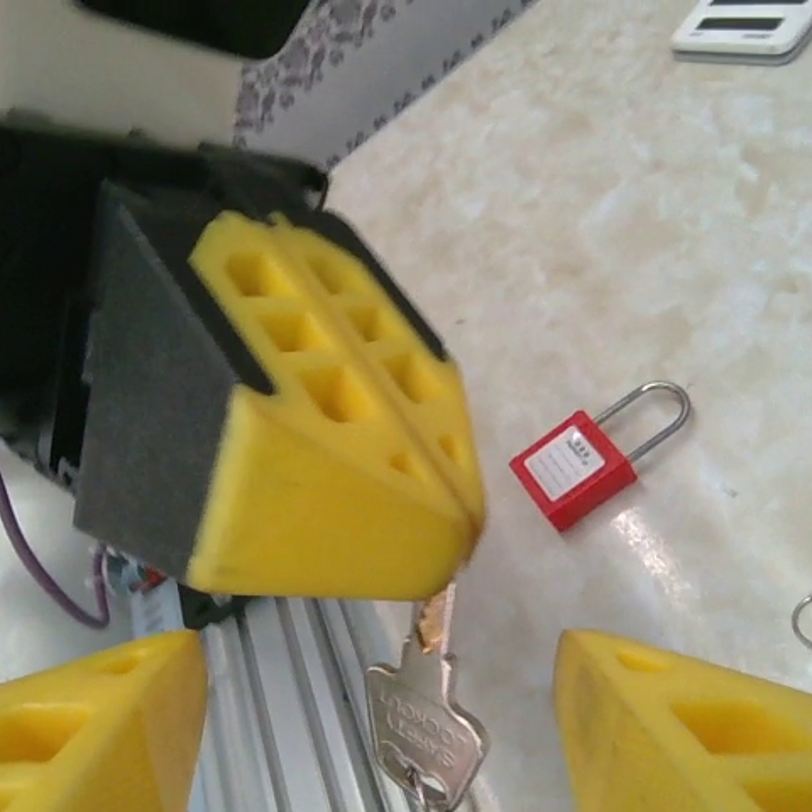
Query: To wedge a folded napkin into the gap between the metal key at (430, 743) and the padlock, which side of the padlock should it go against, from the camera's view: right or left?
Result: left
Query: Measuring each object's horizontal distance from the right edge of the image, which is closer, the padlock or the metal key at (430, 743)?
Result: the padlock
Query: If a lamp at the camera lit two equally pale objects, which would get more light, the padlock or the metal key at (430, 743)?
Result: the metal key
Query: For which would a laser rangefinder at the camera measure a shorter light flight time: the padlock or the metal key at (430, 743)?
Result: the metal key
